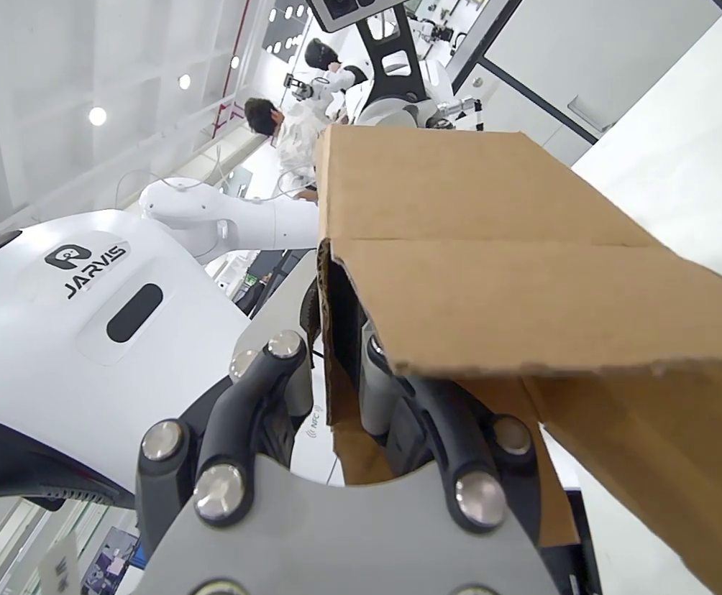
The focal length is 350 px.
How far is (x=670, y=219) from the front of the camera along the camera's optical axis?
0.39 meters

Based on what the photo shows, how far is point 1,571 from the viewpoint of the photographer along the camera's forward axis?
127.75 inches

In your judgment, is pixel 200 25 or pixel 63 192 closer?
pixel 63 192

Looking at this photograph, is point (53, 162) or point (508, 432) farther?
point (53, 162)

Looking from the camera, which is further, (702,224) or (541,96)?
(541,96)

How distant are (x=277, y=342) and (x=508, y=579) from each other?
2.56 inches

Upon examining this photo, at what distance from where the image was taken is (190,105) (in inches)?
200.37

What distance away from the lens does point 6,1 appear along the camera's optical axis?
7.349 ft

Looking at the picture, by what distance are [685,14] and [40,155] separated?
189.64 inches

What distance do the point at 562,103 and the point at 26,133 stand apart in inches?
174.70

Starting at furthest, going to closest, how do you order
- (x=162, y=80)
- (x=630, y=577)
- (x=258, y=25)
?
(x=258, y=25), (x=162, y=80), (x=630, y=577)

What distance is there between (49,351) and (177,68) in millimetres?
5751

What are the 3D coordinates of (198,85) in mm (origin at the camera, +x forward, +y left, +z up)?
(5002, 2587, 3302)

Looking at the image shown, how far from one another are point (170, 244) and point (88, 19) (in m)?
4.48

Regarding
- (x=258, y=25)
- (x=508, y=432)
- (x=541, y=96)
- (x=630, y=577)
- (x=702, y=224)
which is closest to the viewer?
(x=508, y=432)

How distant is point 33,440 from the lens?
0.887 feet

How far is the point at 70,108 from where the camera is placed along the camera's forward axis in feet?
10.74

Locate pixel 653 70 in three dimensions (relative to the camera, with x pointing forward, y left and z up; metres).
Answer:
(0.705, -0.676, 0.517)

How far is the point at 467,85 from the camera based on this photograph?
2.671ft

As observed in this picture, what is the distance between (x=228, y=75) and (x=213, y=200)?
260.01 inches

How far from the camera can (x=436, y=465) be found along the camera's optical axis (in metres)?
0.07

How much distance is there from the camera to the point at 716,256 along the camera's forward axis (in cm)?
32.2

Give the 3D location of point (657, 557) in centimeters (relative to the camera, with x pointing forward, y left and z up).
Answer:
(27.3, -23.6, -20.9)
